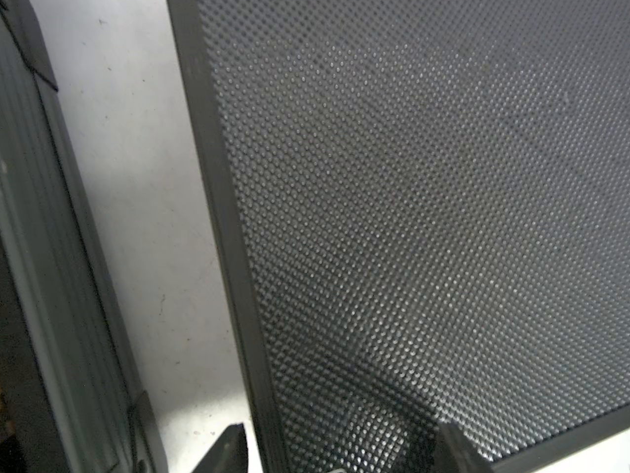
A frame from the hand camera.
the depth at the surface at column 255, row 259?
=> Approx. 89 millimeters.
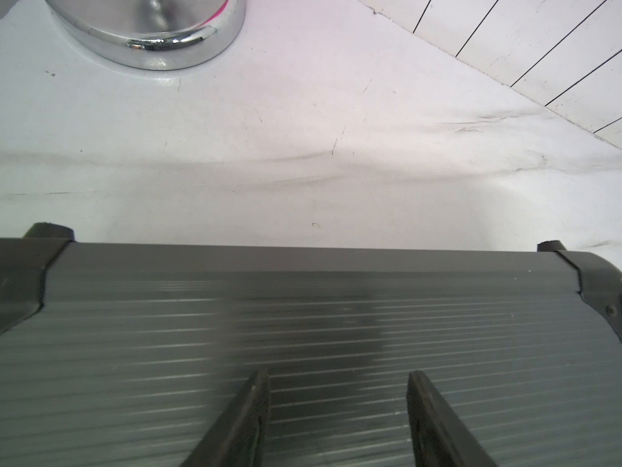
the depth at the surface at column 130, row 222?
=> Approx. 192 millimeters.
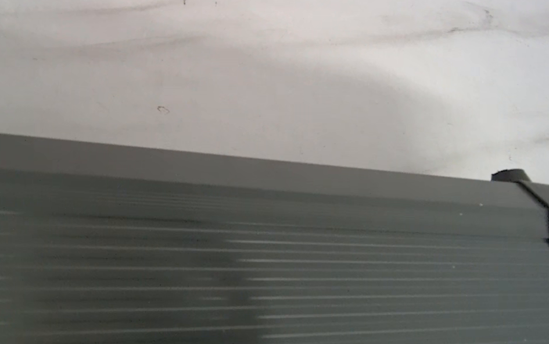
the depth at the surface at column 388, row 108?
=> Approx. 291 millimeters.
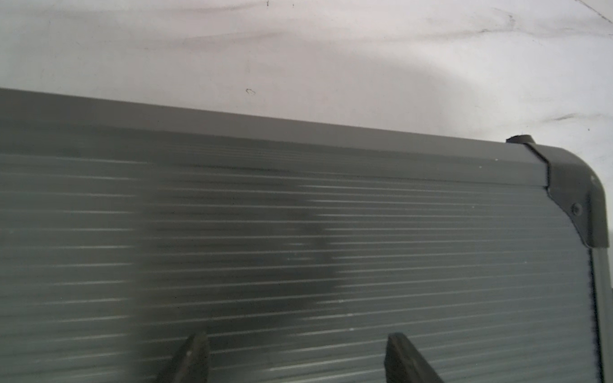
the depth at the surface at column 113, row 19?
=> Approx. 183 millimeters.
